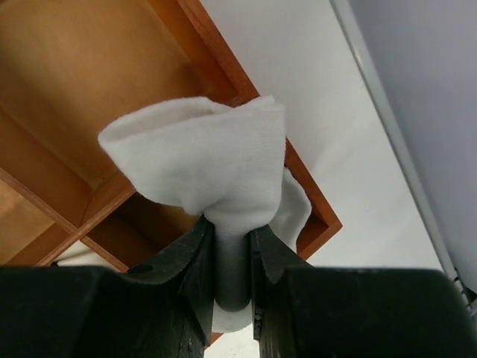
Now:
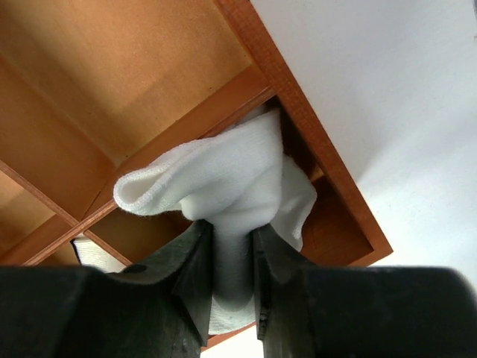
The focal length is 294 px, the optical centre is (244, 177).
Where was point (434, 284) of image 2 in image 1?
on the gripper
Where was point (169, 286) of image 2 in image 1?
on the gripper
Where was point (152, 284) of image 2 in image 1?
on the gripper
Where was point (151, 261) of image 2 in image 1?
on the gripper
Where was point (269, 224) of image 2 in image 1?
on the gripper
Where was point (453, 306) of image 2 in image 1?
on the gripper
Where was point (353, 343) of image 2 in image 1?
on the gripper
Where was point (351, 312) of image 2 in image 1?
on the gripper
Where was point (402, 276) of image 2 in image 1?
on the gripper
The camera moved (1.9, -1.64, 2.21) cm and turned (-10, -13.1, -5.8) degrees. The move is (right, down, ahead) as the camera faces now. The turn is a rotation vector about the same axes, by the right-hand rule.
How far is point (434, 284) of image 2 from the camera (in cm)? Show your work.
Match in image 1: it moves with the camera, so can't triangulate
Depth by eye ≈ 3.3 cm
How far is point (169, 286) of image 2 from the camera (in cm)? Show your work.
Match in image 1: it moves with the camera, so can't triangulate
Depth by eye ≈ 6.3 cm
